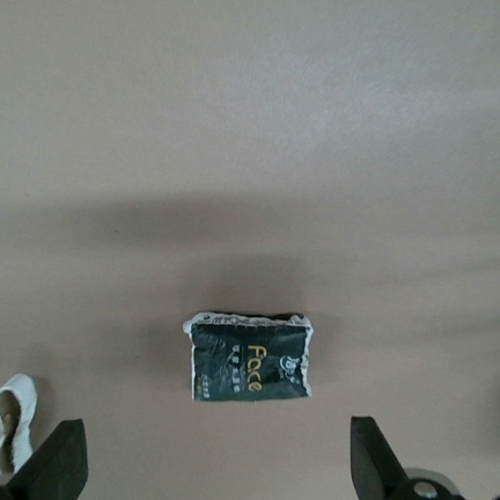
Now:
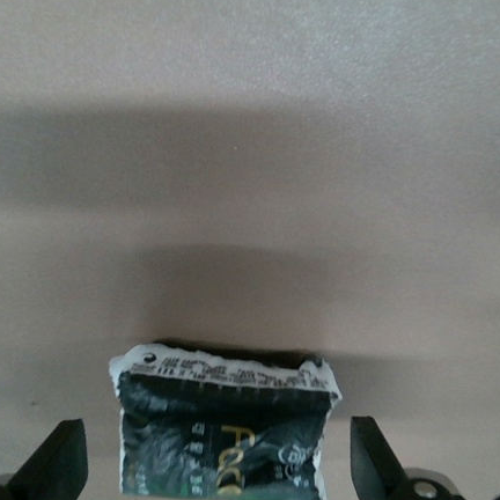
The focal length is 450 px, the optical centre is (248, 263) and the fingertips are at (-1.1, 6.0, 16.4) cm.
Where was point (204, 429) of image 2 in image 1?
[239, 348]
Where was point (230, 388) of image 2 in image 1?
[251, 327]
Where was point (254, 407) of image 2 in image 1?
[264, 336]
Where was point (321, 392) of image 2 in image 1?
[300, 327]
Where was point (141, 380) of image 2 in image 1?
[203, 326]
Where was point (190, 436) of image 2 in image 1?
[232, 354]
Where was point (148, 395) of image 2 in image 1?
[207, 333]
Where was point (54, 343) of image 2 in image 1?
[151, 317]
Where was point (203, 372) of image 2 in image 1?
[236, 321]
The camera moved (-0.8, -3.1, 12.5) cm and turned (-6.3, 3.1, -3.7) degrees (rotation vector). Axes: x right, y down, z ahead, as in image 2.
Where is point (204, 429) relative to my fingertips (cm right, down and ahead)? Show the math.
Match in image 1: (239, 348)
Lens distortion: small
Without the rotation = (239, 348) rotated by (6.3, -3.1, 3.7) degrees = (211, 296)
Parallax in y = 296 - 429 = -133 px
Pixels from centre = 296 - 263 = 33 px
Depth = (focal length · move down - pixels from centre · move ahead) / parallax = (450 · (-3.1) - 33 · 12.5) / (-133) = (-1395 - 412.5) / (-133) = -1807.5 / (-133) = 13.6 cm
Right of the camera = (x - centre x) · depth / focal length = (204 - 248) · 13.6 / 450 = -1.3 cm
Down from the camera = (y - centre y) · depth / focal length = (429 - 263) · 13.6 / 450 = 5.0 cm
Offset = (right, down, depth) - fingertips = (-1.3, 5.0, 13.6) - (-1.1, 6.0, 16.4) = (-0.2, -1.0, -2.8) cm
Between the fingers? maybe
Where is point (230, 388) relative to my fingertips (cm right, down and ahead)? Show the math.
Match in image 1: (251, 327)
Lens distortion: small
Without the rotation = (251, 327) rotated by (6.3, -3.1, 3.7) degrees = (224, 276)
Parallax in y = 276 - 388 = -112 px
Pixels from centre = 276 - 263 = 13 px
Depth = (focal length · move down - pixels from centre · move ahead) / parallax = (450 · (-3.1) - 13 · 12.5) / (-112) = (-1395 - 162.5) / (-112) = -1557.5 / (-112) = 13.9 cm
Right of the camera = (x - centre x) · depth / focal length = (230 - 248) · 13.9 / 450 = -0.6 cm
Down from the camera = (y - centre y) · depth / focal length = (388 - 263) · 13.9 / 450 = 3.9 cm
Offset = (right, down, depth) - fingertips = (-0.6, 3.9, 13.9) - (-1.1, 6.0, 16.4) = (0.5, -2.1, -2.5) cm
Between the fingers? no
